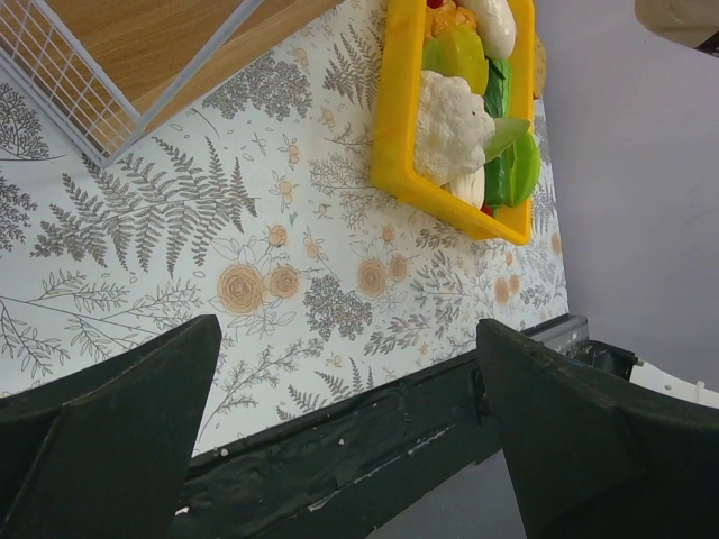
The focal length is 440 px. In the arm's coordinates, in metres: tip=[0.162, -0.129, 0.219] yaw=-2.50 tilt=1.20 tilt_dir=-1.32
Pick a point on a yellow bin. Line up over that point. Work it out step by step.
Yellow bin: pixel (393, 174)
Where the gripper would land: (137, 335)
Error right in the image ≈ 0.201 m
Error up in the image ≈ 0.153 m
Image right, in the arm's axes = (cos(yaw), sin(yaw)) = (cos(-2.50), sin(-2.50)) = (-0.801, -0.598)
Image up, in the arm's axes = (-sin(yaw), cos(yaw)) = (0.598, -0.801)
Move = error right × image right + error up × image up = 0.201 × (-0.801, -0.598) + 0.153 × (0.598, -0.801) = (-0.070, -0.243) m
Target = tip + move = (0.162, -0.129) + (-0.070, -0.243) = (0.092, -0.372) m
Length of the move = √((-0.070)² + (-0.243)²) = 0.253 m
Lined up already (within 0.02 m)? 0.253 ≥ 0.02, so no
